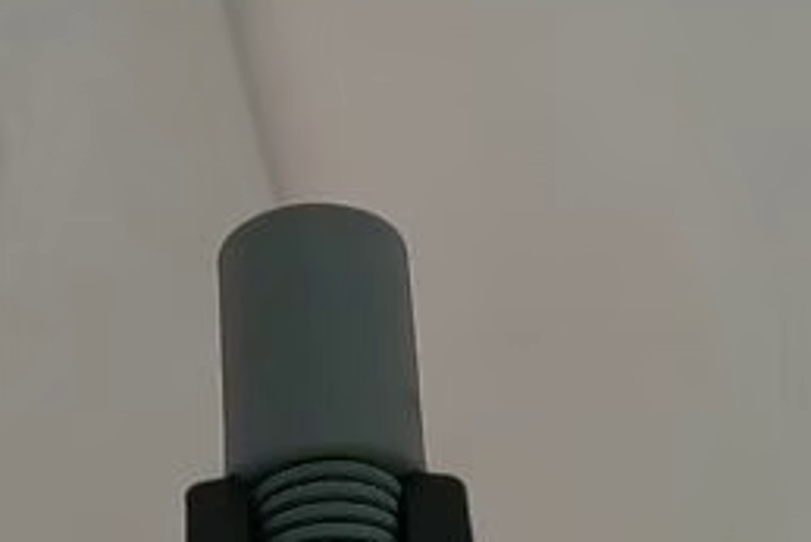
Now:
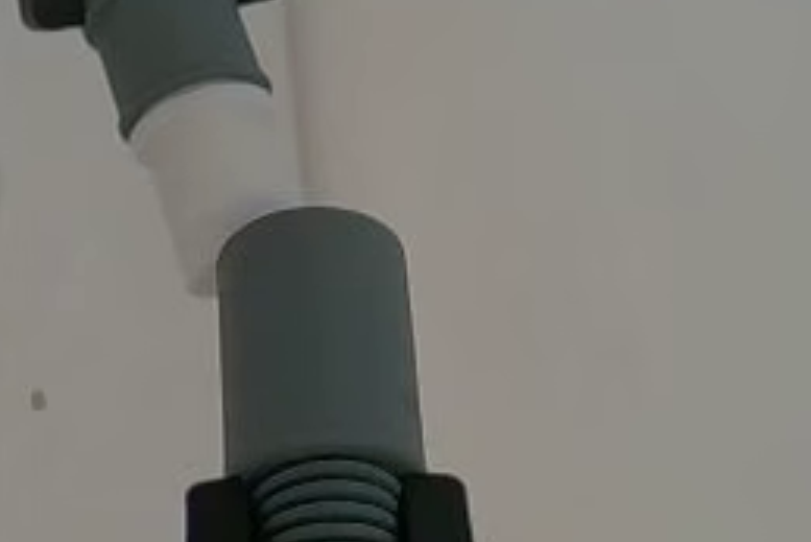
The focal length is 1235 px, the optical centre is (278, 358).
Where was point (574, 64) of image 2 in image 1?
out of view
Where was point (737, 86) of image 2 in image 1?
out of view
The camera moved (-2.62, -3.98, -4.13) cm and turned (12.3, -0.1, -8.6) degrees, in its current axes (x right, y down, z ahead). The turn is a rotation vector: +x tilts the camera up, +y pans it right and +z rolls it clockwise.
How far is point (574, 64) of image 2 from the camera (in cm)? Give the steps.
In image 1: out of view, so can't triangulate
Depth by eye ~ 45.1 cm
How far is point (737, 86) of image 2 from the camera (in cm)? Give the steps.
In image 1: out of view, so can't triangulate
Depth by eye ~ 41.2 cm
